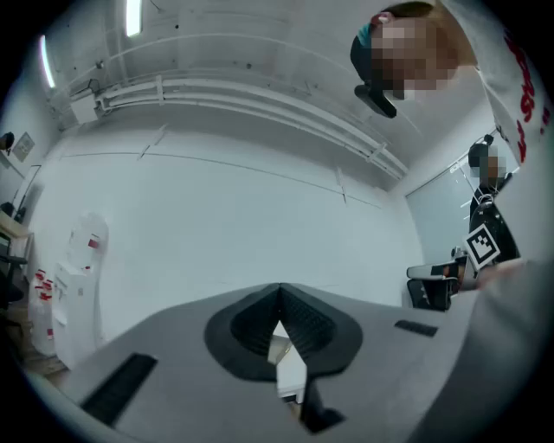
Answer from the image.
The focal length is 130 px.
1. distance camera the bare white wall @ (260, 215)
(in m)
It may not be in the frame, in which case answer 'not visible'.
1.037 m
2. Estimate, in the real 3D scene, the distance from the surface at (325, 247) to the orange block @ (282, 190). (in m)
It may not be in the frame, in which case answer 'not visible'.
not visible
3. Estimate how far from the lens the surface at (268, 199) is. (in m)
1.120 m
